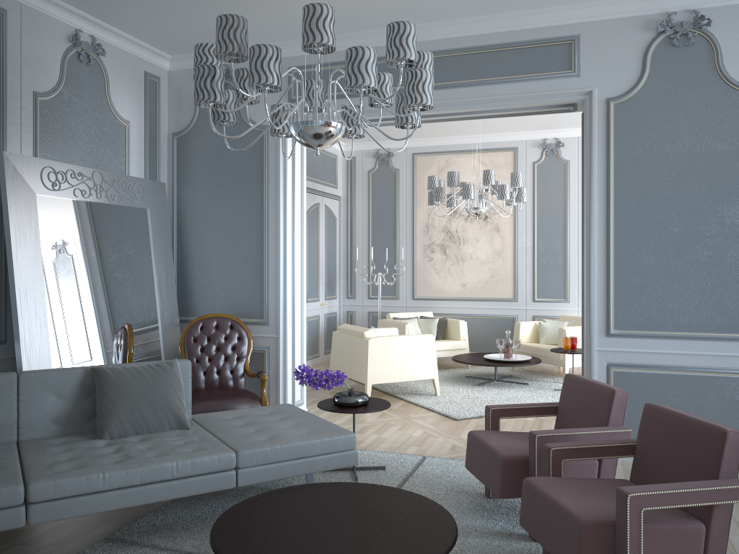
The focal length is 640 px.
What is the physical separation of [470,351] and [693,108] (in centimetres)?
458

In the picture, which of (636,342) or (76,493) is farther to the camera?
(636,342)

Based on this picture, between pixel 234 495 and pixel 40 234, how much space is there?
1844mm

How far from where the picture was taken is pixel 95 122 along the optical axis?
4176 mm

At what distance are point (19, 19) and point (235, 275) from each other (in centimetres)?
208

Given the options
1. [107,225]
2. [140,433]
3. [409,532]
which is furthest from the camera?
[107,225]

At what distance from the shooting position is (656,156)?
3782 mm

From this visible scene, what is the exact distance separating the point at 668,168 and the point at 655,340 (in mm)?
1019

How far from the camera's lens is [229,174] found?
186 inches

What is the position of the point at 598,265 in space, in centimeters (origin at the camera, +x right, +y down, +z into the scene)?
(139, 0, 389)

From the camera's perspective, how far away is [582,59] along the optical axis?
3917mm

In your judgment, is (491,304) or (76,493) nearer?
(76,493)

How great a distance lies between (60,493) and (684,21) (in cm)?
398

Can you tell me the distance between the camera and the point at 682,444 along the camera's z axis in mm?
2284

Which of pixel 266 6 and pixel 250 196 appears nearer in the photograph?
pixel 266 6

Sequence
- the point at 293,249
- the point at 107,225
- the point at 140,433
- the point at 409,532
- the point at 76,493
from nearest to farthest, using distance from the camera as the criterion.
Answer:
1. the point at 409,532
2. the point at 76,493
3. the point at 140,433
4. the point at 107,225
5. the point at 293,249

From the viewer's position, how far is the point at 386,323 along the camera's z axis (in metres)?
7.26

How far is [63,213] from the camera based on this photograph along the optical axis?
3.83m

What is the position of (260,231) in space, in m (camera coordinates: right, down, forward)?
(-0.79, -0.25, 4.64)

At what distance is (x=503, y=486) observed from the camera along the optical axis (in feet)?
8.90

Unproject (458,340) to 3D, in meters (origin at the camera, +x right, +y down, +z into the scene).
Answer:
(0.99, 0.84, 7.13)

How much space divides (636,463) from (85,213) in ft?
11.1

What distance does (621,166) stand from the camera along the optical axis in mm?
3846
